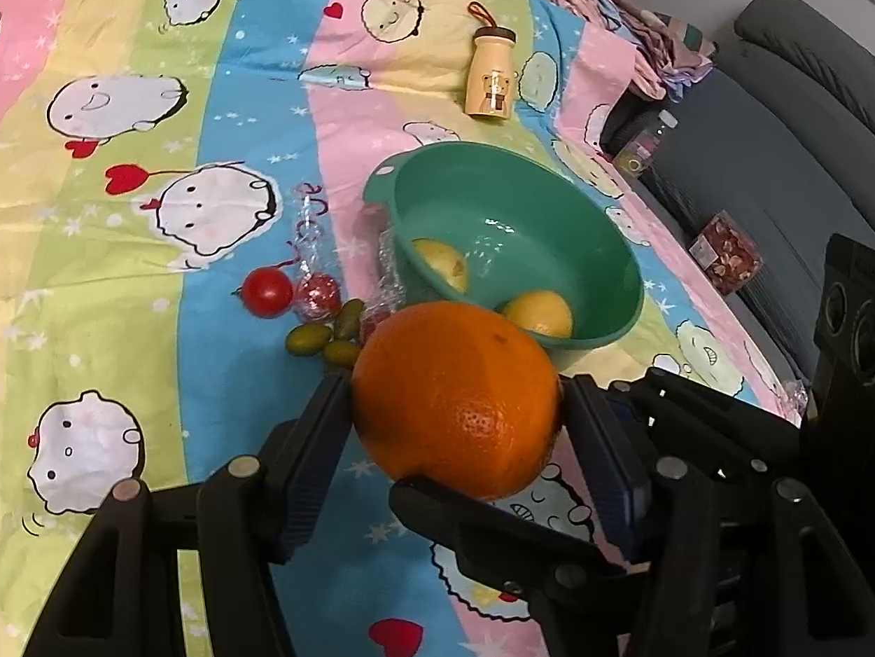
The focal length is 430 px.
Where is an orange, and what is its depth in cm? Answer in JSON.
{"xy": [456, 396], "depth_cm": 10.1}
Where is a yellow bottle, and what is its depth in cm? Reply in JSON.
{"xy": [491, 83], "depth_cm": 57.5}
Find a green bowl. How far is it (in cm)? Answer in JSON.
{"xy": [526, 231], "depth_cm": 40.5}
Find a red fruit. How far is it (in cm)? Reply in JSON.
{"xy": [266, 291], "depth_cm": 24.5}
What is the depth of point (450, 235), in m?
0.38
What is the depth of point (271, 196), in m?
0.33
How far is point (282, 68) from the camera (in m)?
0.49
